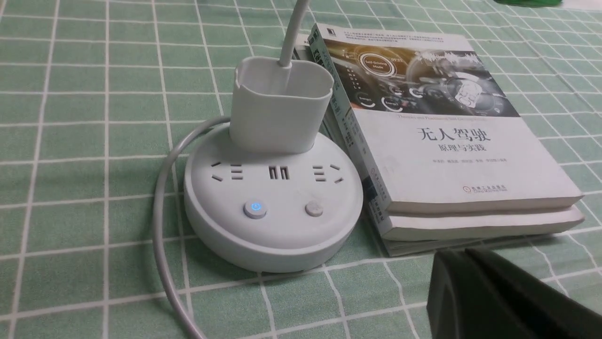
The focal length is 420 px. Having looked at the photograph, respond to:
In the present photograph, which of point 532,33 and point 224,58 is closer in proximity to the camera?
point 224,58

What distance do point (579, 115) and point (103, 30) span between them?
583 mm

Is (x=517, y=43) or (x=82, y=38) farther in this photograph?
(x=517, y=43)

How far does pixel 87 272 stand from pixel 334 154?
7.72 inches

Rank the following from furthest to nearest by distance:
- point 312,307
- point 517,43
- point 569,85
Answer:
point 517,43 → point 569,85 → point 312,307

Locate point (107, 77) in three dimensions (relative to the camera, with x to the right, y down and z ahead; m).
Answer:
(-0.183, -0.091, 0.401)

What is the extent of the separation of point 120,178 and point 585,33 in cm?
80.0

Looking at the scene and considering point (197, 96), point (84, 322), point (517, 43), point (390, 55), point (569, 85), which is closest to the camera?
point (84, 322)

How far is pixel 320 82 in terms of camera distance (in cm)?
32.3

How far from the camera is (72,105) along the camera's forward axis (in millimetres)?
369

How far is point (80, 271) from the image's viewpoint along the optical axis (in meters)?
0.272

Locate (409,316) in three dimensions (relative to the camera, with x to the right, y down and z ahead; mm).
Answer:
(74, 98, 296)

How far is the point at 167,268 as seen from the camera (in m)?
0.268

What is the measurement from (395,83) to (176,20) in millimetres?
260

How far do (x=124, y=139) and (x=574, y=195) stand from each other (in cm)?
38.9

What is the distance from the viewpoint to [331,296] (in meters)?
0.292

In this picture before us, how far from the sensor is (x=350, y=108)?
0.379 metres

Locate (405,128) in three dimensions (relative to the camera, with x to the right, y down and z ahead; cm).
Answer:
(9.1, -4.1, 37.6)

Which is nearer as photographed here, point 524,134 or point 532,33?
point 524,134

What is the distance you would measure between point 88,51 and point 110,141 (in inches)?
5.06

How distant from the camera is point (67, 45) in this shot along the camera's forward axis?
1.376ft

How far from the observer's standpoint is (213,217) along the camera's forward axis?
285 mm

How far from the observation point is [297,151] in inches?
13.23
